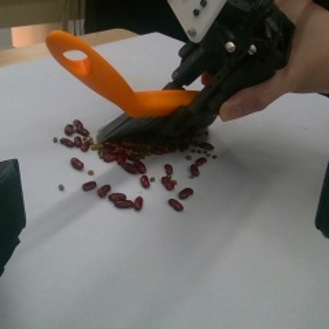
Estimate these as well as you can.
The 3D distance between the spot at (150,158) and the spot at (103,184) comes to 2.5 in.
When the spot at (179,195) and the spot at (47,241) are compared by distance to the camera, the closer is the spot at (47,241).
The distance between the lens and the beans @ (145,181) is 10.7 in.
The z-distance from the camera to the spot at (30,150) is 10.9 in.
